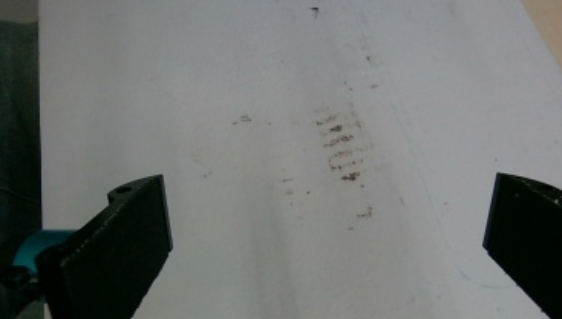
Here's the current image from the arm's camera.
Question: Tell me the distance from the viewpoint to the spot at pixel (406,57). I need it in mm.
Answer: 333 mm

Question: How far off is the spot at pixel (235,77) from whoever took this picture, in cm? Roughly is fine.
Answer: 31 cm

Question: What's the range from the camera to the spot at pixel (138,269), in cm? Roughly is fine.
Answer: 8 cm

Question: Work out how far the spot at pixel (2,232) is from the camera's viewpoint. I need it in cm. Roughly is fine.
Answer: 31 cm

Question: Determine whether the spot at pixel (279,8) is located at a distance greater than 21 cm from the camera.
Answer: yes

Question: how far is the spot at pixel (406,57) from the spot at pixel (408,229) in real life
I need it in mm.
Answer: 173 mm

